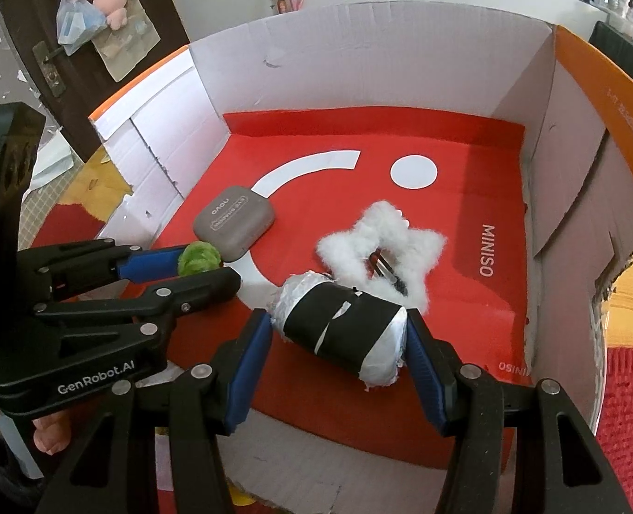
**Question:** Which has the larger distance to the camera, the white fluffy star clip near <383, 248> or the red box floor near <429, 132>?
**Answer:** The red box floor is deeper.

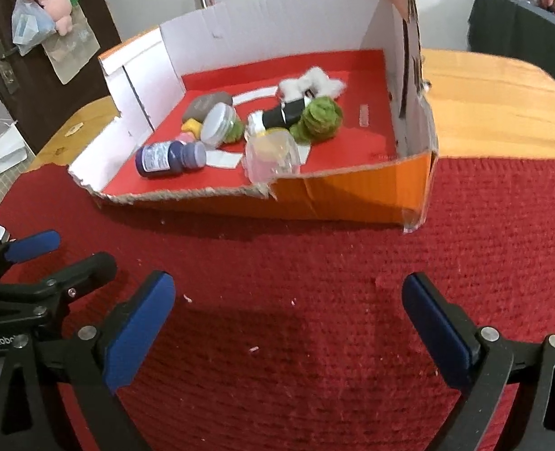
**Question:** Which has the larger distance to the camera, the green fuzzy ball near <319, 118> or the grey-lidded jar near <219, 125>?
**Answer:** The grey-lidded jar is deeper.

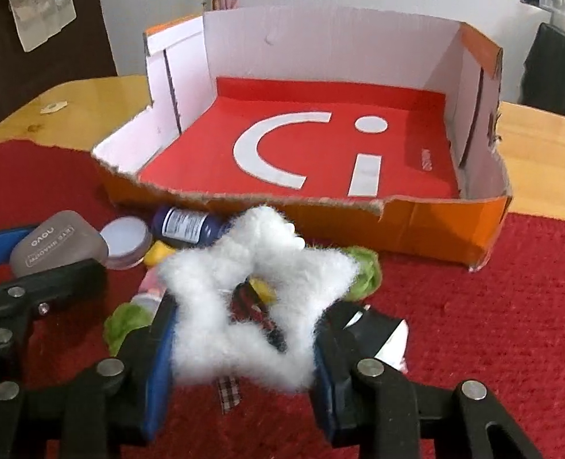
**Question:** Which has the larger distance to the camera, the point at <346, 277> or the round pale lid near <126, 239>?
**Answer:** The round pale lid near <126, 239> is deeper.

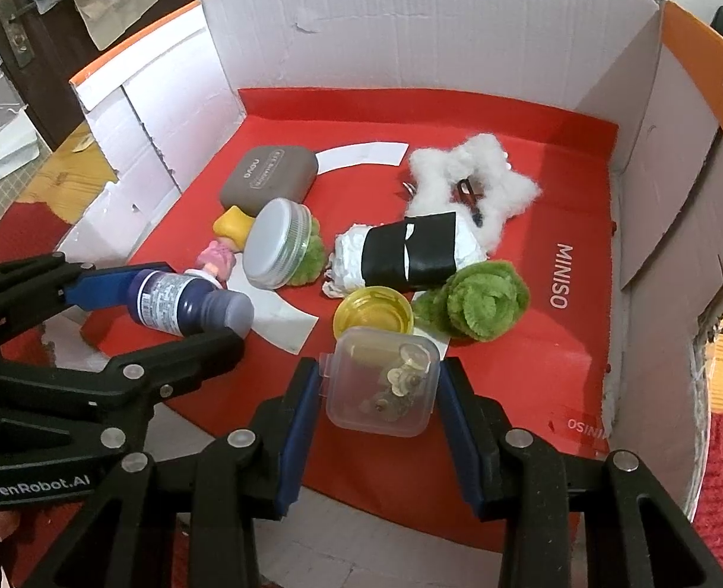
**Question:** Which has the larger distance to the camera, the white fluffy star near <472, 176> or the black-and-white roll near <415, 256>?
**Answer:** The white fluffy star is deeper.

